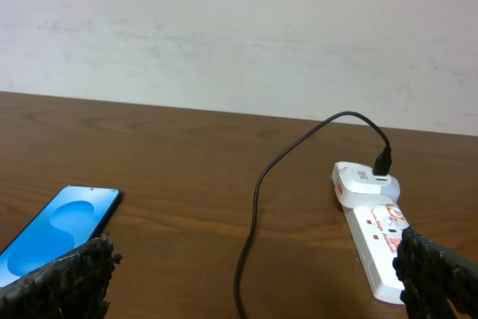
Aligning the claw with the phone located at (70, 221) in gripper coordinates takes 19.0 cm left and 11.9 cm down.
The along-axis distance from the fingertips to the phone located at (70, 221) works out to 17.7 cm.
